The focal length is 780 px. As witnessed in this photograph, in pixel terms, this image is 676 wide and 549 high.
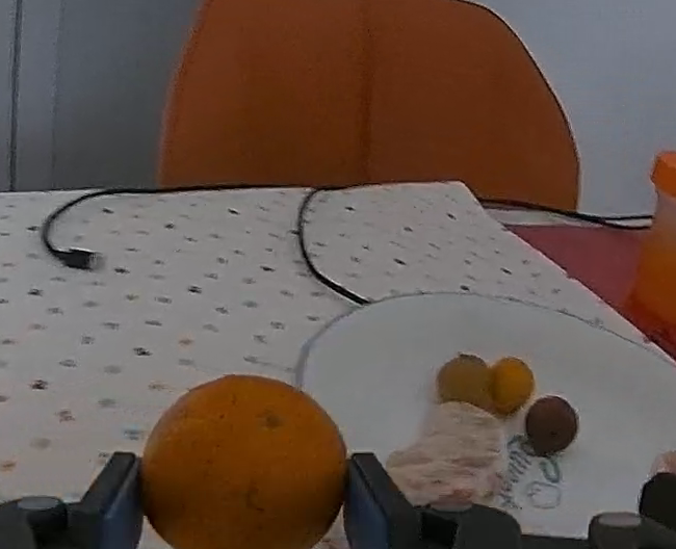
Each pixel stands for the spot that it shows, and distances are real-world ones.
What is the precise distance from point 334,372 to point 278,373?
50mm

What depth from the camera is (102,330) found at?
0.376m

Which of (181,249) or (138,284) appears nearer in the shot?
(138,284)

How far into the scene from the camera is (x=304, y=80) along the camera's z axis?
769 millimetres

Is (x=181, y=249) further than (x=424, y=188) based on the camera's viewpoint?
No

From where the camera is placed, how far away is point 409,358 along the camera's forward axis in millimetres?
365

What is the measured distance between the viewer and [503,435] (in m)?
0.322

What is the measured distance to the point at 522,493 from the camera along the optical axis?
1.030 ft

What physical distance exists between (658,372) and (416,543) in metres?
0.301

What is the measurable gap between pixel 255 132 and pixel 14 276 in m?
0.365

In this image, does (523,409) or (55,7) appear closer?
(523,409)

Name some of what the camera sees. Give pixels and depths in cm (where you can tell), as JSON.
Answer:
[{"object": "white plate", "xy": [621, 363], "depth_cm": 37.8}, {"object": "orange chair", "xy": [366, 93], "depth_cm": 82.3}, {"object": "black cable", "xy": [338, 289]}]

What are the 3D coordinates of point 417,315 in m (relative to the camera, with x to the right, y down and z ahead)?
(0.039, 0.020, 0.381)

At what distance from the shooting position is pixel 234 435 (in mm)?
131

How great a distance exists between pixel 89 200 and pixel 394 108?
0.415m

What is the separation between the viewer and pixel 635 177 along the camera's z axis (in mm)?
1135

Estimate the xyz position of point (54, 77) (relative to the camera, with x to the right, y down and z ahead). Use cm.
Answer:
(-61.0, -43.5, 157.4)

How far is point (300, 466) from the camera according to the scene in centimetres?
13.3
